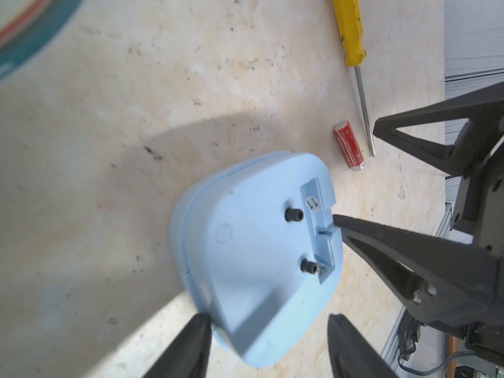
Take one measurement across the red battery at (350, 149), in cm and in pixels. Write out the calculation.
True span: about 4.8 cm
Endpoints: (339, 122), (359, 170)
Span in the image = sqrt((359 - 339)^2 + (170 - 122)^2) = 52 px
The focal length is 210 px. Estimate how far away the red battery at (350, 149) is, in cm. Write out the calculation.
Depth = focal length * true span / span in the image = 210 * 4.8 / 52 = 19.4 cm
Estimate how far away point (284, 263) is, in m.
0.101
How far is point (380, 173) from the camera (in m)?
0.258
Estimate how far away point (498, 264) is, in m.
0.088
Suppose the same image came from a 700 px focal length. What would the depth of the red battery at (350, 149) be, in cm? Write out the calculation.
Depth = focal length * true span / span in the image = 700 * 4.8 / 52 = 64.6 cm
